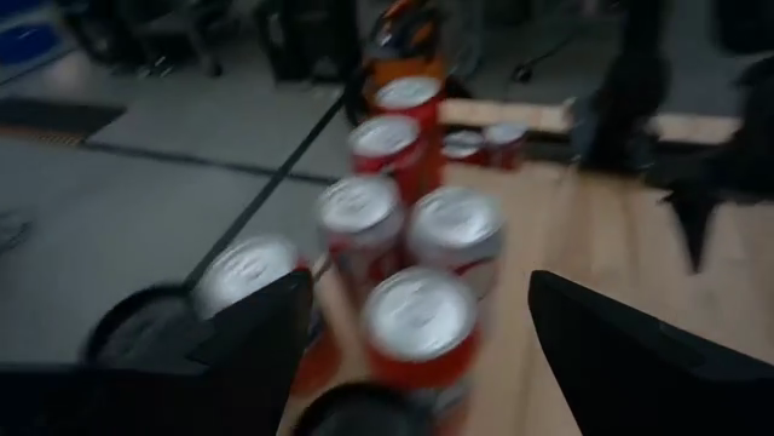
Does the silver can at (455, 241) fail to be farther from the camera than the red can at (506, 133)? yes
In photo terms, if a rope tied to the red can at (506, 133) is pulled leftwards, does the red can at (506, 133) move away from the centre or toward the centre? toward the centre
